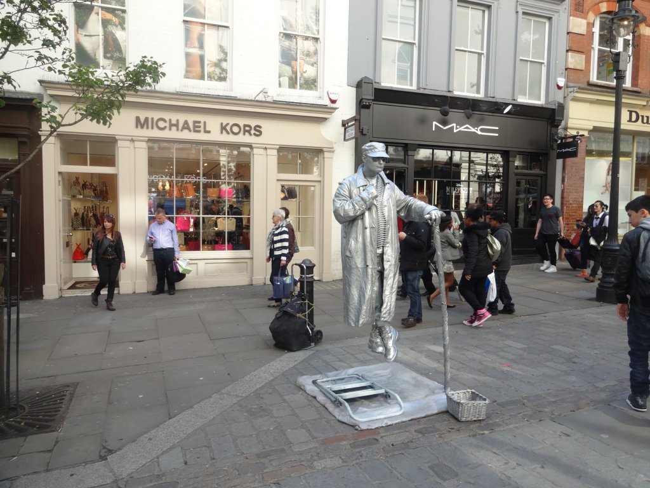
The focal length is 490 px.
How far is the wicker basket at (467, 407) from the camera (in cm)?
416.4
